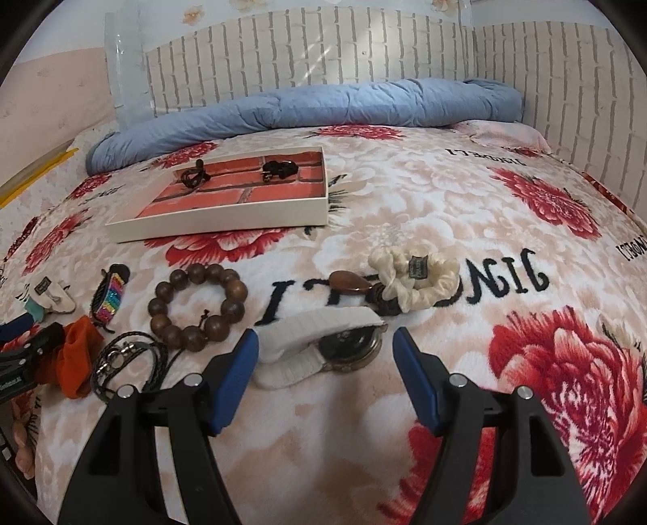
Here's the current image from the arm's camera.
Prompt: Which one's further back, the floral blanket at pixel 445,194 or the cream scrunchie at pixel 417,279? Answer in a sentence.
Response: That would be the floral blanket.

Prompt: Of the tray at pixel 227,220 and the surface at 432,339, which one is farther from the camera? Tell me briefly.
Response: Farther: the tray at pixel 227,220

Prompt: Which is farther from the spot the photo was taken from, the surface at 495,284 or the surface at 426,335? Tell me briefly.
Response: The surface at 495,284, I'd say.

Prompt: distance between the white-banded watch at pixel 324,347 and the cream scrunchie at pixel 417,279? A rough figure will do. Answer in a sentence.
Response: I get 9 centimeters.

